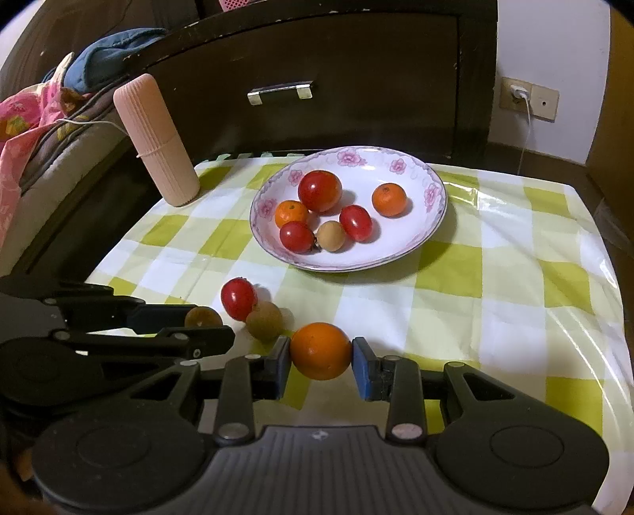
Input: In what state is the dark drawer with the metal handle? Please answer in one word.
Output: Closed
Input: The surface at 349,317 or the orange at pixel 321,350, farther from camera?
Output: It's the surface at 349,317.
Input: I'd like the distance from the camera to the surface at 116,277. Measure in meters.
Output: About 0.305 meters from the camera.
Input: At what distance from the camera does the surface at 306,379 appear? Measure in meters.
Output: The camera is 0.199 meters from the surface at 306,379.
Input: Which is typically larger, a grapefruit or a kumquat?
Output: A grapefruit
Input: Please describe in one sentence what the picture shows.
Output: A black gripper is positioned around an orange fruit on a table with a checked cloth, near a floral-patterned plate holding red, orange and brown round produce.
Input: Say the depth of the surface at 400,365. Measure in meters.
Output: Roughly 0.093 meters from the viewpoint.
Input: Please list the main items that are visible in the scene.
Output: Plate, assorted round produce, checked tablecloth, pink ribbed cylinder, dark drawer, wall socket, black gripper
